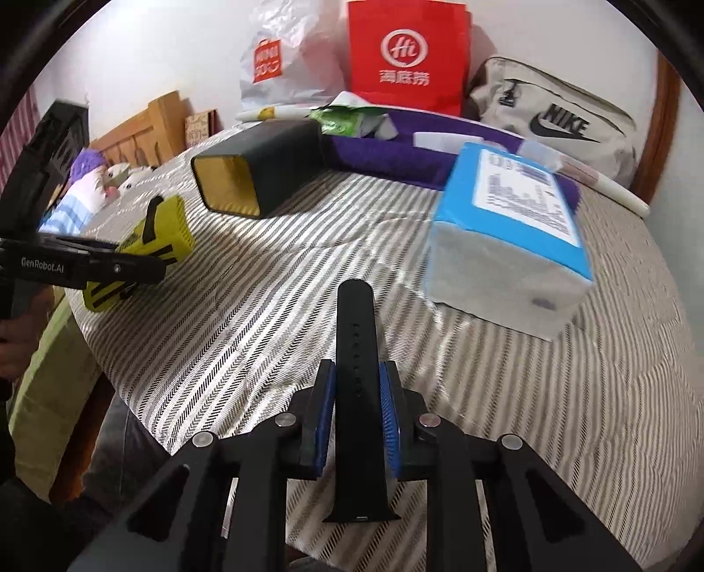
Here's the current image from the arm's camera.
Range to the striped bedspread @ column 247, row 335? 5.8 inches.
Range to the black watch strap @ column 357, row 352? 5.2 inches.
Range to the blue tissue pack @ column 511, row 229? 4.3 inches.
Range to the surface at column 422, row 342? 5.7 inches.
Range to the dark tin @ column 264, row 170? 7.7 inches.
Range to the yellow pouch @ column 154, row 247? 5.7 inches.
